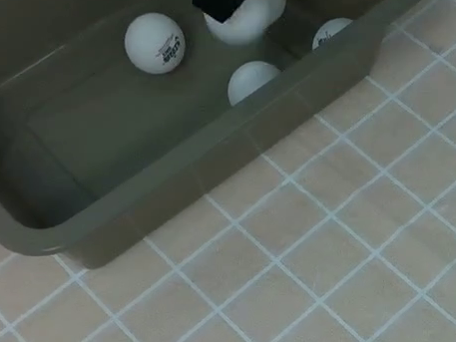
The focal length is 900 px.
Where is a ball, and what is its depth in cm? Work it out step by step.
Position in the image: (155, 37)
Opposite edges: (124, 43), (185, 43)
Size in pixels = 185 − 124 = 61 px
Physical size ≈ 4.0 cm
Distance = focal length × physical size / size in pixels = 900 × 4.0 / 61 = 59.0 cm
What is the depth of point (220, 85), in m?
0.622
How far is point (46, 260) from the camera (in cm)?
56.0
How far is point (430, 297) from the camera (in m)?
0.541
